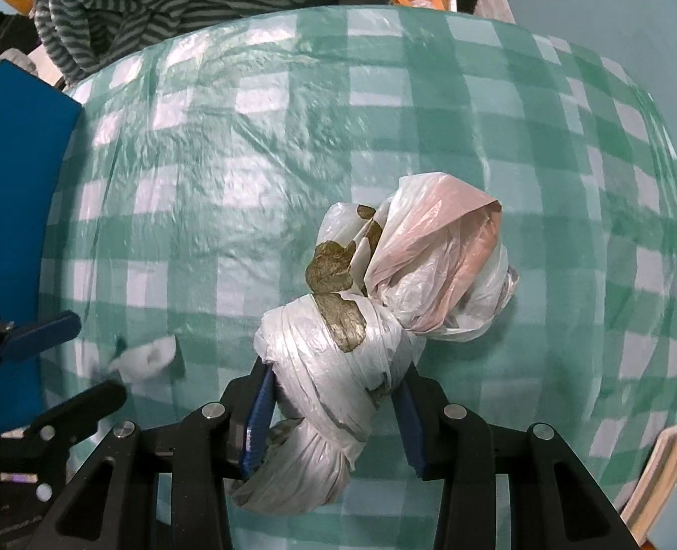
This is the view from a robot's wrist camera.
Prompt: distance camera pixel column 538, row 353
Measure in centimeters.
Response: It's 13.5 cm away.

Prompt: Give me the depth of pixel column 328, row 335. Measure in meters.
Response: It's roughly 0.089 m from the lens.

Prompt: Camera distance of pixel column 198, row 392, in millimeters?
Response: 154 mm.

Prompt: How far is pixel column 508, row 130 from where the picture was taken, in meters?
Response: Approximately 0.142 m.

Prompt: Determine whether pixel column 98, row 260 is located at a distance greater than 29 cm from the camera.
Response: no

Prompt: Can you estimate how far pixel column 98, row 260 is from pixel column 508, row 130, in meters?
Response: About 0.274 m apart.

